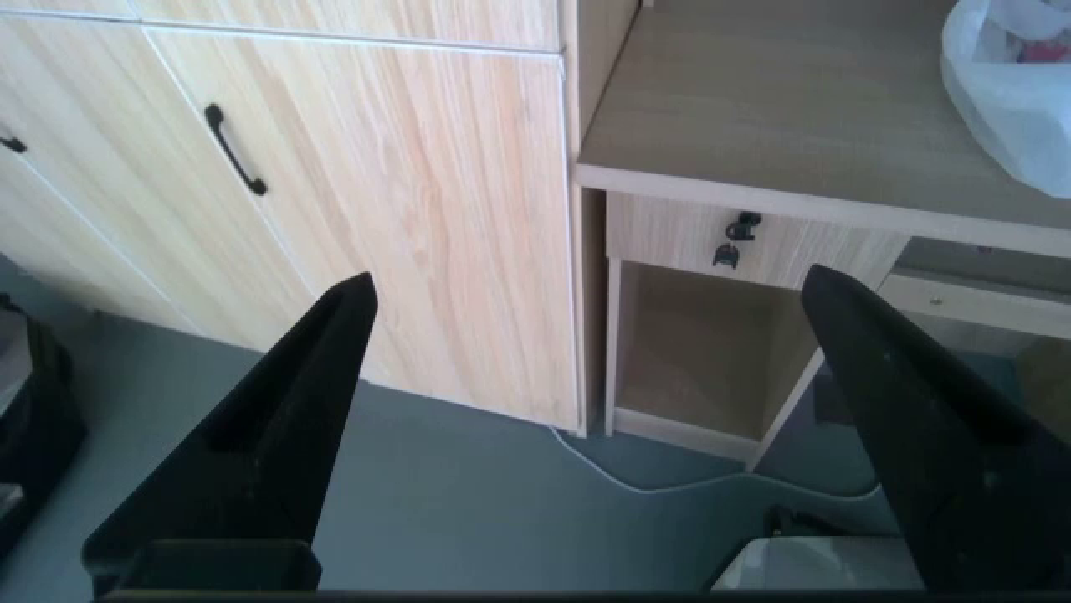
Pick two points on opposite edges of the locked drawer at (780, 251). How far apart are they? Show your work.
Real size: about 28.2 cm
Endpoints: (609, 224), (888, 268)
Size in the image = sqrt((888 - 609)^2 + (268 - 224)^2) = 282 px
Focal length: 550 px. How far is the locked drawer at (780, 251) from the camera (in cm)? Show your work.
Distance = focal length * real size / size in the image = 550 * 28.2 / 282 = 55.0 cm
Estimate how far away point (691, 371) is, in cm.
102.9
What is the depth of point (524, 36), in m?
0.45
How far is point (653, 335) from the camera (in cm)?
108.1
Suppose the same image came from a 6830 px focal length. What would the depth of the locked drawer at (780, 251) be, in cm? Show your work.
Distance = focal length * real size / size in the image = 6830 * 28.2 / 282 = 683.0 cm
